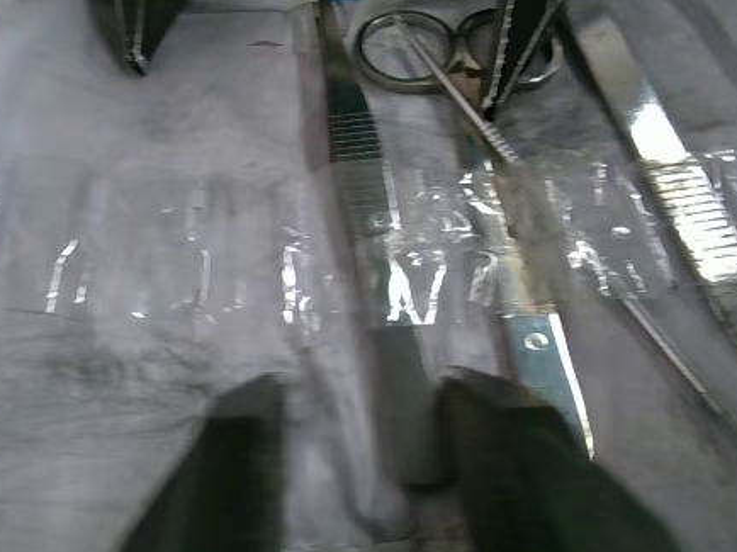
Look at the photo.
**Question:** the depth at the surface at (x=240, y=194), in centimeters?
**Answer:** I'd estimate 12.9 centimeters.

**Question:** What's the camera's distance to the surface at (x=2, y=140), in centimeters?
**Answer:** About 12.3 centimeters from the camera.

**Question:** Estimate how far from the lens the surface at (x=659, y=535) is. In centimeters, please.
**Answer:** About 6.7 centimeters.

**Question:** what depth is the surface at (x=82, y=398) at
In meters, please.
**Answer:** Close to 0.101 meters.

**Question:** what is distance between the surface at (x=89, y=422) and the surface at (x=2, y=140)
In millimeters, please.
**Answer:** They're about 61 millimeters apart.

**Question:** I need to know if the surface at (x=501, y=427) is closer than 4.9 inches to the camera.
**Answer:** Yep.

